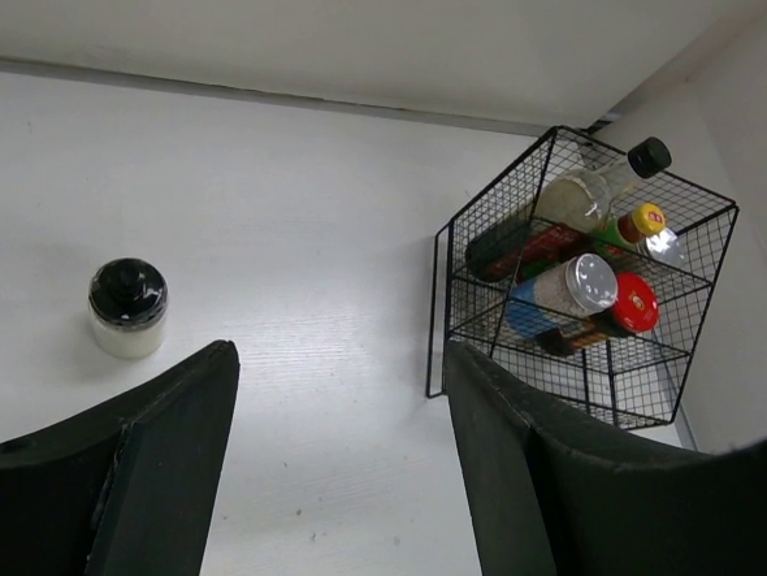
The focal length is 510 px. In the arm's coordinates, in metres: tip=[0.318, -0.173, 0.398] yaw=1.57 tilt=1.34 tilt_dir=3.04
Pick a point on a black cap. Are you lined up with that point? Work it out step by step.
Black cap: at (650, 157)
Where the gripper would land, going straight down: (201, 471)
Offset right in the picture ≈ 0.311 m
Offset up in the picture ≈ 0.236 m
Picture right, in the arm's axes = (cos(yaw), sin(yaw)) = (cos(1.57), sin(1.57)) = (0.001, 1.000)
Picture up, in the arm's axes = (-sin(yaw), cos(yaw)) = (-1.000, 0.001)
Move = offset right × picture right + offset up × picture up = 0.311 × (0.001, 1.000) + 0.236 × (-1.000, 0.001) = (-0.236, 0.311) m
New position = tip + move = (0.318, -0.173) + (-0.236, 0.311) = (0.082, 0.138) m
Length of the move = √((-0.236)² + 0.311²) = 0.390 m
Lined up (within 0.02 m)? 0.390 ≥ 0.02, so no
